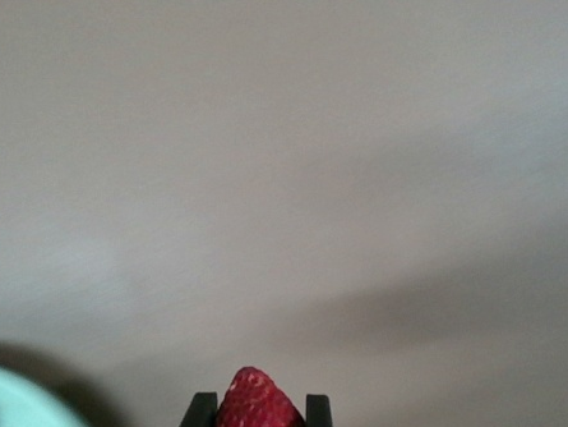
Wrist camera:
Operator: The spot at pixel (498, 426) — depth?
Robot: 10.3 inches.
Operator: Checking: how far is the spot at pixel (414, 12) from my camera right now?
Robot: 10.5 inches.
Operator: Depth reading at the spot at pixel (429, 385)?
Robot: 10.4 inches.
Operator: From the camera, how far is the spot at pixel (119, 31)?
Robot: 10.8 inches.
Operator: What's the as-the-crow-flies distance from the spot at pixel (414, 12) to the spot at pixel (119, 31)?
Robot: 6.2 inches.
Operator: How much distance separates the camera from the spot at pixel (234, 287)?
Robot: 10.6 inches.
